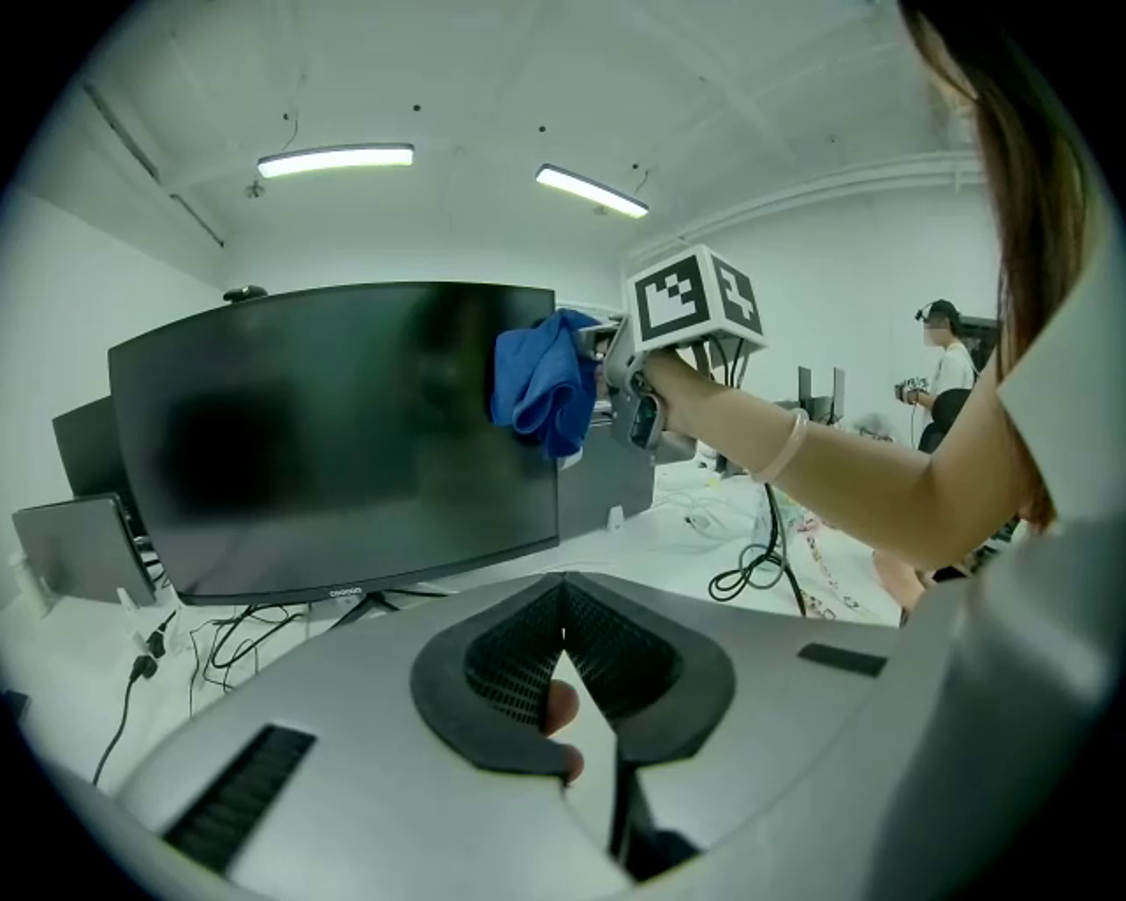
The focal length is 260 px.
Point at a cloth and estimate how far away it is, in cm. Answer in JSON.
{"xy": [546, 380], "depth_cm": 25.5}
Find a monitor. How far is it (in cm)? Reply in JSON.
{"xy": [335, 440], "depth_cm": 22.9}
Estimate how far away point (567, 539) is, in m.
0.556
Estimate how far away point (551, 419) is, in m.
0.299
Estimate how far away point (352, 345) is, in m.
0.218
